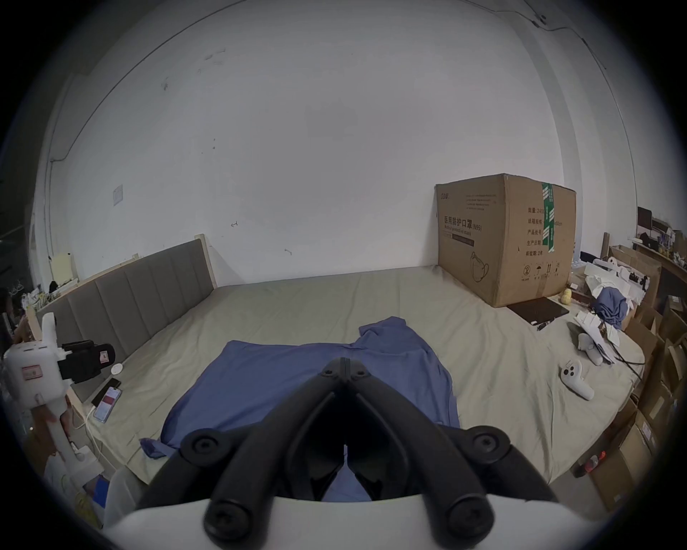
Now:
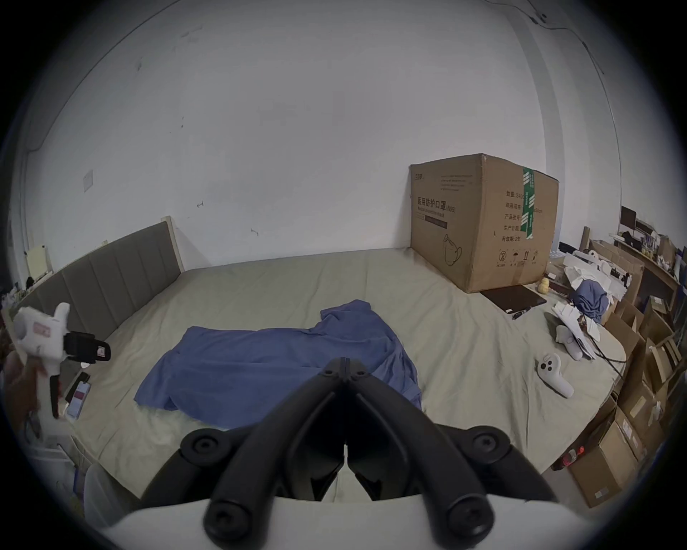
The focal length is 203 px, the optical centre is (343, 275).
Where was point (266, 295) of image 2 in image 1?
[303, 313]
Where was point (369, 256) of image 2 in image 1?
[399, 274]
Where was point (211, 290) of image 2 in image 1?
[248, 306]
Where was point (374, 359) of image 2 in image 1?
[412, 370]
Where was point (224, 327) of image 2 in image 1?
[265, 342]
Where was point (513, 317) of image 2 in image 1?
[538, 328]
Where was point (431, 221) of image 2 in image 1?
[458, 239]
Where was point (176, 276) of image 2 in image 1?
[209, 292]
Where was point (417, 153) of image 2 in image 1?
[441, 172]
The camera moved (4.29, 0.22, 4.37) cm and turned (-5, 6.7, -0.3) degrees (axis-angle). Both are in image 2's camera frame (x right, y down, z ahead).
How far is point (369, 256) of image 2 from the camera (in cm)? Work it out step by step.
Match in image 1: (399, 274)
Lens distortion: small
Without the rotation = (399, 274) rotated by (5, -6.7, 0.3) degrees = (374, 257)
Shift in x = 374 − 369 = 5 px, too small to triangulate
Depth by eye ≈ 107.0 cm
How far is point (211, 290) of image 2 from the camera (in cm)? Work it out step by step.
Match in image 1: (248, 306)
Lens distortion: too large to triangulate
Depth by eye ≈ 79.1 cm
